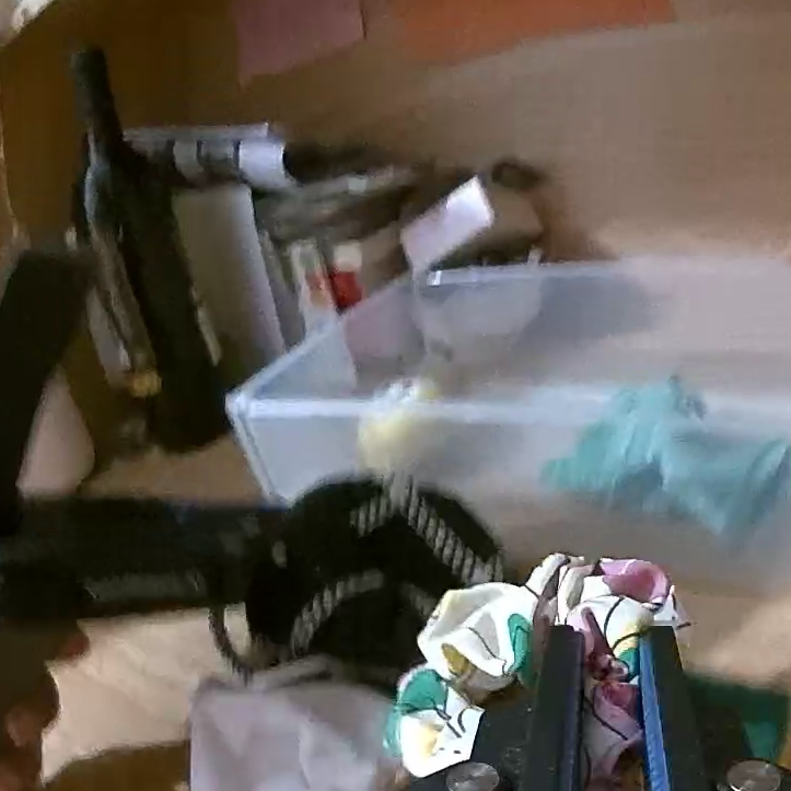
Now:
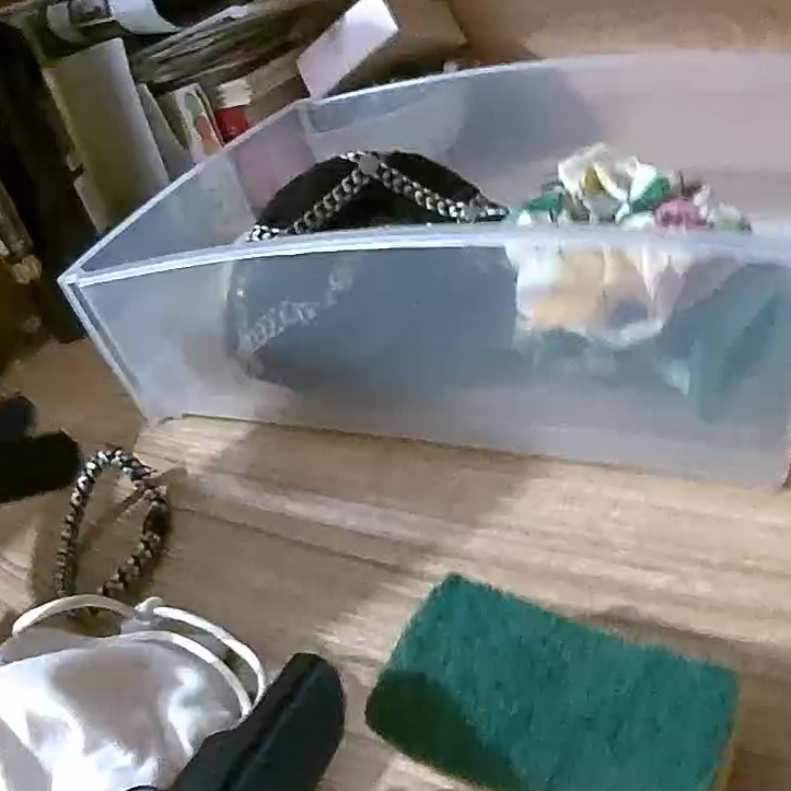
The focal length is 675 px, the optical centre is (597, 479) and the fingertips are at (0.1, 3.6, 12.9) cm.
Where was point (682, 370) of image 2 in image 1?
[719, 511]
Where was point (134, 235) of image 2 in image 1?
[290, 375]
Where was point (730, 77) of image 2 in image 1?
[765, 282]
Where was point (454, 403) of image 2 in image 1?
[541, 535]
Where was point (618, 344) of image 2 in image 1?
[670, 493]
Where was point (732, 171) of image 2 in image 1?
[763, 355]
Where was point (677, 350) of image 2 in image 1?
[716, 497]
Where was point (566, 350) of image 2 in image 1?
[630, 498]
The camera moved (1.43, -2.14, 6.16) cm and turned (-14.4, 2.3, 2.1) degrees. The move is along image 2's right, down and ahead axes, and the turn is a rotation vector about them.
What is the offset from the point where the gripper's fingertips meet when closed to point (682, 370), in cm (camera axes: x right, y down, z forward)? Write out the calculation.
Same point in image 1: (719, 511)
Lens distortion: too large to triangulate
Estimated depth ≈ 15.0 cm
Right of the camera = (x - centre x) × depth / focal length = (682 - 597) × 15.0 / 675 = 1.9 cm
Down from the camera = (y - centre y) × depth / focal length = (370 - 479) × 15.0 / 675 = -2.4 cm
Offset = (right, down, depth) - fingertips = (1.9, -2.4, 15.0) - (0.1, 3.6, 12.9) = (1.8, -6.0, 2.1) cm
If I closed now, would that point be between the fingertips? no
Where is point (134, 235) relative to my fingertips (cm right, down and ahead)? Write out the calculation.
Same point in image 1: (290, 375)
Lens distortion: too large to triangulate
Estimated depth ≈ 20.7 cm
Right of the camera ≈ -18.3 cm
Down from the camera ≈ -9.6 cm
Offset = (right, down, depth) - fingertips = (-18.3, -9.6, 20.7) - (0.1, 3.6, 12.9) = (-18.4, -13.2, 7.8) cm
If I closed now, would that point be between the fingertips? no
